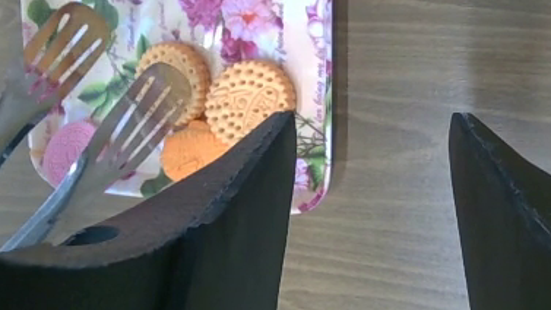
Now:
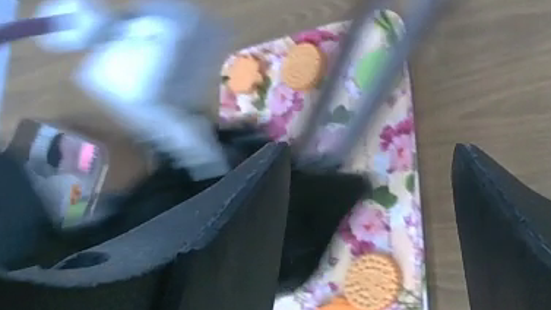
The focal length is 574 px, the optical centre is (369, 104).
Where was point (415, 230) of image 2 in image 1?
[322, 29]
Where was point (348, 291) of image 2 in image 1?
[213, 116]
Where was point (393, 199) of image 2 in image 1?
out of view
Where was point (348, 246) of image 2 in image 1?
[217, 44]
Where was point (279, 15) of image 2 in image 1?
out of view
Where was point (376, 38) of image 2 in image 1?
out of view
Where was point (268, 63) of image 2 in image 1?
out of view
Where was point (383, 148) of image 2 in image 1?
out of view
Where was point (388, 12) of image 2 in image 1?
out of view
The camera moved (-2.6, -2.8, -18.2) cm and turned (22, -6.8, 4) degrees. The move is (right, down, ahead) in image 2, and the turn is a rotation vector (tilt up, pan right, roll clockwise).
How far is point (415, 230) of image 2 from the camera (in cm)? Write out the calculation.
Match in image 1: (322, 29)
Lens distortion: small
With the camera's turn undone = (322, 29) rotated by (-22, 6.8, -4) degrees = (393, 254)
Shift in y = 254 - 230 = 24 px
Pixels from centre = 254 - 104 = 150 px
Depth = (focal length × move down - pixels from centre × move ahead) / shift = (574 × (-2.8) - 150 × (-18.2)) / 24 = (-1607.2 - (-2730)) / 24 = 1122.8 / 24 = 46.8 cm
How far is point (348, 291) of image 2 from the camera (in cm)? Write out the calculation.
Match in image 1: (213, 116)
Lens distortion: small
With the camera's turn undone = (213, 116) rotated by (-22, 6.8, -4) degrees = (284, 356)
Shift in y = 356 - 291 = 65 px
Pixels from centre = 356 - 104 = 252 px
Depth = (focal length × move down - pixels from centre × move ahead) / shift = (574 × (-2.8) - 252 × (-18.2)) / 65 = (-1607.2 - (-4586.4)) / 65 = 2979.2 / 65 = 45.8 cm
